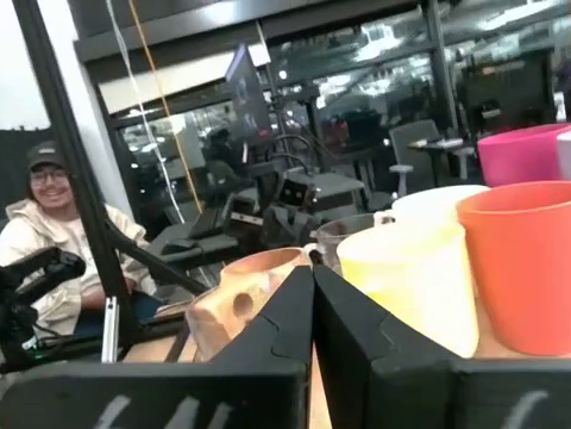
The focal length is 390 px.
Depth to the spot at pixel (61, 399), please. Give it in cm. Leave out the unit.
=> 3.5
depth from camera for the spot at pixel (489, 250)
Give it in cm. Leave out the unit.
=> 24.8
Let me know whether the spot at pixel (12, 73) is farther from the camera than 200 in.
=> No.
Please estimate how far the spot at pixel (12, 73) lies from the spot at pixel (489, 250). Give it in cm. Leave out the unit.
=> 439.9
